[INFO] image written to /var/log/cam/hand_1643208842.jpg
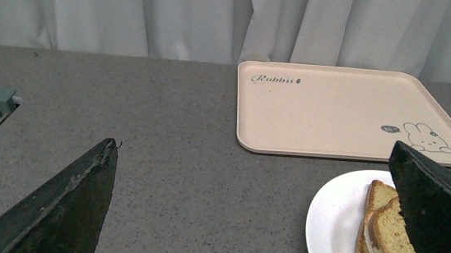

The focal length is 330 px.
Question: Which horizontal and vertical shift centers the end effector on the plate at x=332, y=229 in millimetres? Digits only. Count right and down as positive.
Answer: [119, 254]

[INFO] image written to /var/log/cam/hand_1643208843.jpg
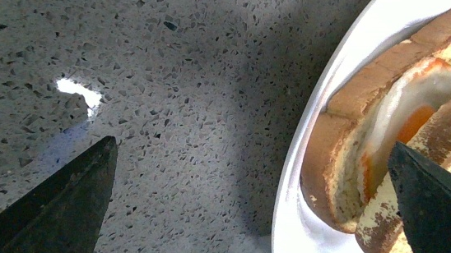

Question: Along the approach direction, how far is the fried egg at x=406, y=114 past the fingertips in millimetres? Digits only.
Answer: 67

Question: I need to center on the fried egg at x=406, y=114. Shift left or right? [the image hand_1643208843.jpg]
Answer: right

